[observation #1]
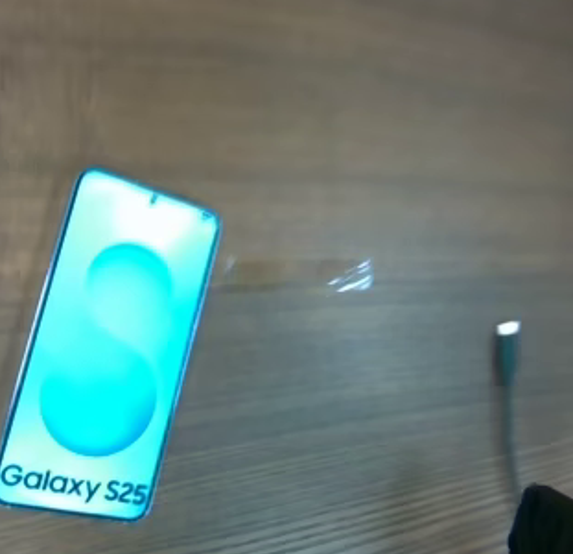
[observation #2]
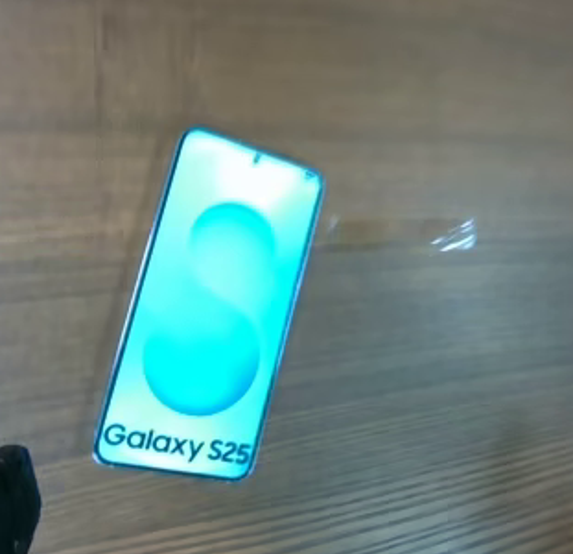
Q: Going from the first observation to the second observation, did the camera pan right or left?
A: left
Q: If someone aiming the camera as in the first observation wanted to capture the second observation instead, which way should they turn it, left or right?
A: left
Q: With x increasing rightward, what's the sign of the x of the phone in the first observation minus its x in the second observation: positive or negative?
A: negative
